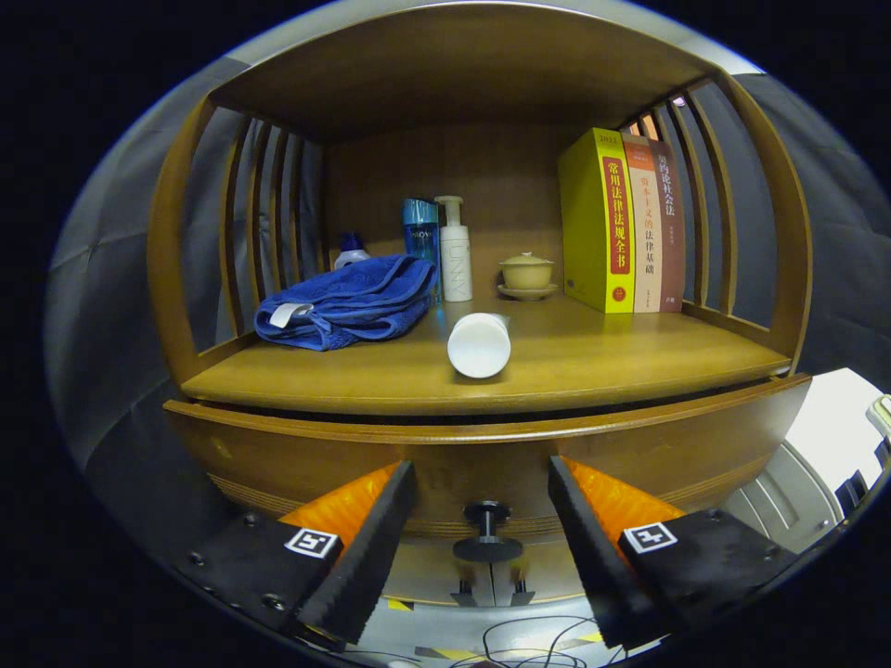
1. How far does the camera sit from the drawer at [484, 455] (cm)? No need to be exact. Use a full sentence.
The camera is separated from the drawer at [484, 455] by 13 cm.
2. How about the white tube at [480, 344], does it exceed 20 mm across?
Yes
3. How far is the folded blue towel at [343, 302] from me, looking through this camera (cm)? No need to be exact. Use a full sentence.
The folded blue towel at [343, 302] appears at a camera distance of 26 cm.
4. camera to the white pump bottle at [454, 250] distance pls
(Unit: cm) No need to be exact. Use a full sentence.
In this image, the depth of the white pump bottle at [454, 250] is roughly 44 cm.
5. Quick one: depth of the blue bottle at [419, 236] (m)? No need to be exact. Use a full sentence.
In camera coordinates, the blue bottle at [419, 236] has a depth of 0.42 m.
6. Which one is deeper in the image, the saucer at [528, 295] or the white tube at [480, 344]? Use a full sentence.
Of the white tube at [480, 344] and the saucer at [528, 295], the camera is farther from the saucer.
